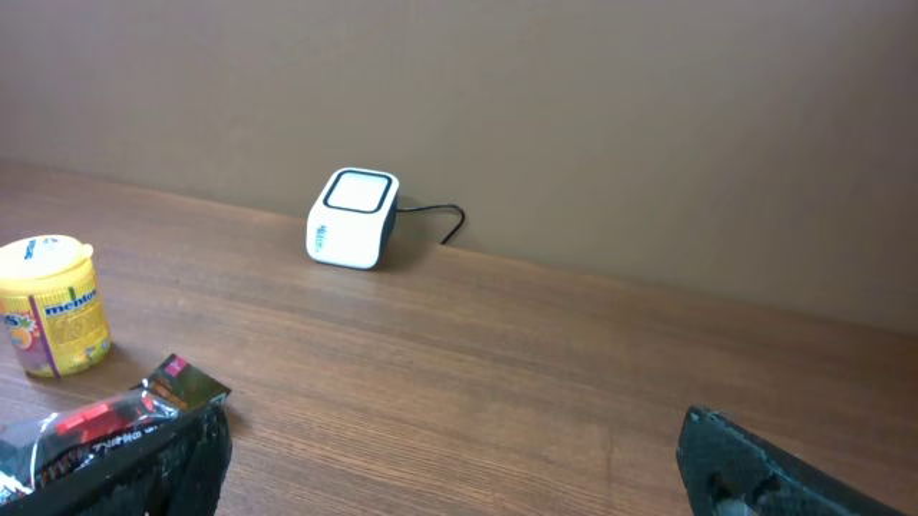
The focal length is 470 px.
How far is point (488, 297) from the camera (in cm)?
53.3
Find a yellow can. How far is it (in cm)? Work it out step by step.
Position in the image: (55, 321)
Edges: (38, 237), (65, 374)
Size in pixels = √((65 − 38)² + (374 − 237)²) = 140 px
True size ≈ 10.2 cm
Distance = focal length × true size ÷ size in pixels = 470 × 10.2 ÷ 140 = 34.2 cm
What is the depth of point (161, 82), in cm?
65.4
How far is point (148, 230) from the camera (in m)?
0.580
